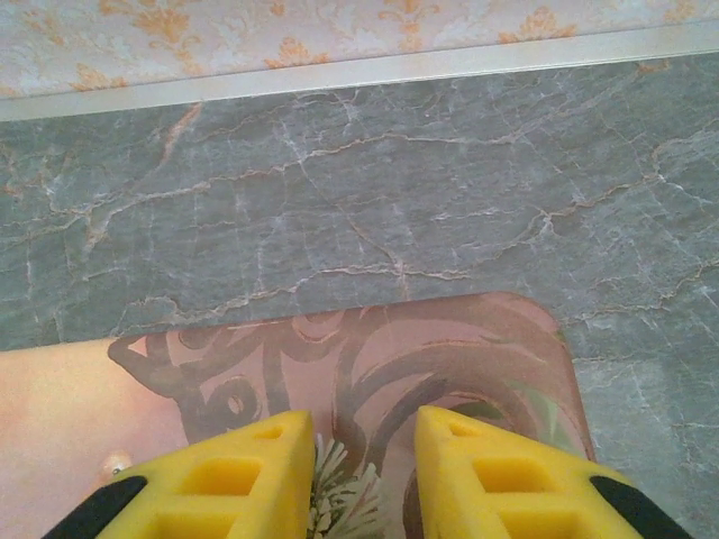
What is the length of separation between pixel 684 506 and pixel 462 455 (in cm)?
13.5

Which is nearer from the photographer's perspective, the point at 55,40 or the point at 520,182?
the point at 520,182

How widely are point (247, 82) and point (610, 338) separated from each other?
23.3 cm

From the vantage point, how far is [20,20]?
0.838ft

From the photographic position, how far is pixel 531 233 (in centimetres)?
19.4

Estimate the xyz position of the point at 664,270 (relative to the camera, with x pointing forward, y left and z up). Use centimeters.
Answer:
(17.9, -12.4, -0.2)

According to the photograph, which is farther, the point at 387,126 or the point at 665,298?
the point at 387,126

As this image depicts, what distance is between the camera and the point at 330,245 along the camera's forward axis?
20.9cm

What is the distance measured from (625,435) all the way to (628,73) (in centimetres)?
17.0

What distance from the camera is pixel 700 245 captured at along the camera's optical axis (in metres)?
0.18

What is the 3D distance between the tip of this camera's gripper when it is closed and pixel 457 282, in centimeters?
11.0

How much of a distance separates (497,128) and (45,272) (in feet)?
0.81

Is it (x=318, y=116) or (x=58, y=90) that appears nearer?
(x=318, y=116)

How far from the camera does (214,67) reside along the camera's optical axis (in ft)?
0.93

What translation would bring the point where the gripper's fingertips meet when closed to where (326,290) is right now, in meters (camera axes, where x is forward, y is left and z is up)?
(0.108, 0.018, 0.024)

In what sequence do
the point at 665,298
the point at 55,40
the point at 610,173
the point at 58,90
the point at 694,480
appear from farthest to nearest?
the point at 58,90
the point at 55,40
the point at 610,173
the point at 665,298
the point at 694,480

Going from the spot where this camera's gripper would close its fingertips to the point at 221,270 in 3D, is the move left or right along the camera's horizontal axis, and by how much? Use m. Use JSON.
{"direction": "left", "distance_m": 0.070}

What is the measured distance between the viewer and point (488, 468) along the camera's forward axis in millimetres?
71

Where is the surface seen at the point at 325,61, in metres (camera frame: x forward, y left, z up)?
(0.274, 0.024, 0.129)

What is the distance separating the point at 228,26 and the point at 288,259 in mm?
149

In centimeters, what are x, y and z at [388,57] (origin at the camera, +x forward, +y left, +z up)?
(24.9, -1.4, 11.9)

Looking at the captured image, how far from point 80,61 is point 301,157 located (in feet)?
0.58

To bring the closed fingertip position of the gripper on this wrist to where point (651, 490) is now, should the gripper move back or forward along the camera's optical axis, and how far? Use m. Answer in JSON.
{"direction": "forward", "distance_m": 0.060}

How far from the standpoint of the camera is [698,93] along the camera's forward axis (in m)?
0.20

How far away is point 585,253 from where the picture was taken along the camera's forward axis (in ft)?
0.61

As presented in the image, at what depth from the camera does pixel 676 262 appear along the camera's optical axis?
0.18 m

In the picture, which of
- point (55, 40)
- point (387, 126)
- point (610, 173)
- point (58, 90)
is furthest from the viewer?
point (58, 90)
